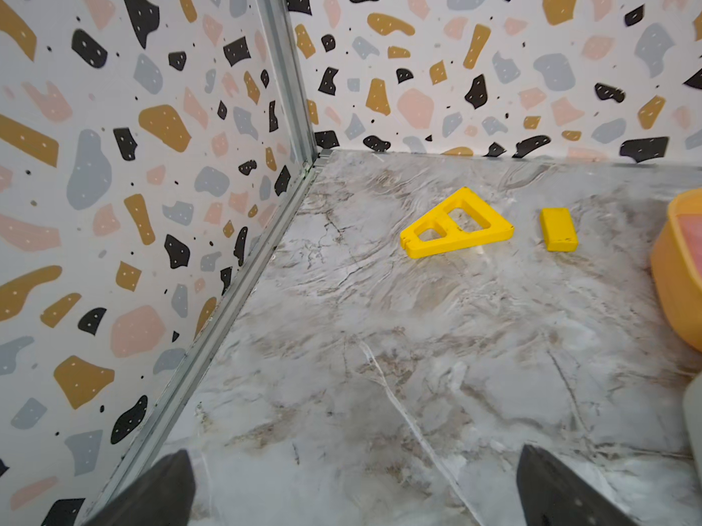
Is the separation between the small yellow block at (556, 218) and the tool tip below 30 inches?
Yes
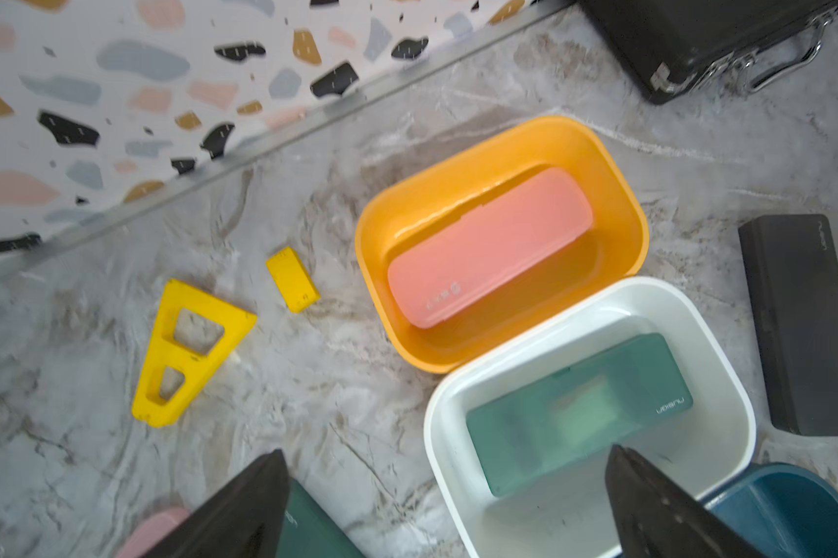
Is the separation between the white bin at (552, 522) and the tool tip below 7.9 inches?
No
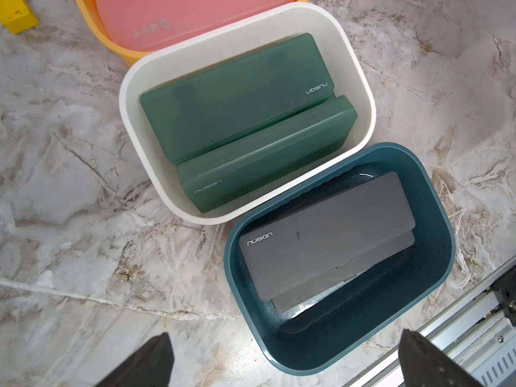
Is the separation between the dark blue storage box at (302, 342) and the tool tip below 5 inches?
No
